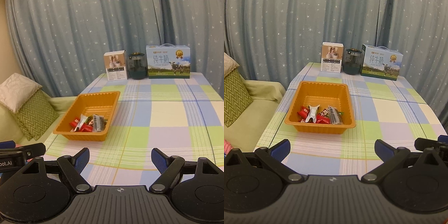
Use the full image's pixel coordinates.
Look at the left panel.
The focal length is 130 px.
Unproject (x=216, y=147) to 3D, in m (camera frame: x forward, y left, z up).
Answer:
(0.302, -0.336, -0.110)

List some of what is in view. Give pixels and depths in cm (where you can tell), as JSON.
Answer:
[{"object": "orange tray", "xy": [110, 96], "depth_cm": 59.8}, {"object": "dark clear packet", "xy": [98, 123]}]

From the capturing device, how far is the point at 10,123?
0.964 m

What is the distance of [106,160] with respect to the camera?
1.244 feet

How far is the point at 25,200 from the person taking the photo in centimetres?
3.9

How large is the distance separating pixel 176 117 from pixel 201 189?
0.468 meters

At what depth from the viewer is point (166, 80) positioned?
735mm

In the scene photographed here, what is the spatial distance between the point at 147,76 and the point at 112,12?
56.2 centimetres

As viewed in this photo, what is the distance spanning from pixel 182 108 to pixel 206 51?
0.650 meters

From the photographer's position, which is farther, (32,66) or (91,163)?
(32,66)

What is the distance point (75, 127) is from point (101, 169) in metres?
0.223

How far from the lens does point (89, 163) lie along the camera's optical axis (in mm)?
383

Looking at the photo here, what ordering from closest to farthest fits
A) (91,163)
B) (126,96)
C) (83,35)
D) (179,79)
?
(91,163)
(126,96)
(179,79)
(83,35)

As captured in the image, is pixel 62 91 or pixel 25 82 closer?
pixel 25 82

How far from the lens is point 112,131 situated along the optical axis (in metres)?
0.480

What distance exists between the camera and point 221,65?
700mm

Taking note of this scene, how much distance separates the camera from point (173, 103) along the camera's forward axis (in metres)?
0.537

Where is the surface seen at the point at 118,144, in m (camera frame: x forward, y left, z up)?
(0.423, -0.020, -0.107)
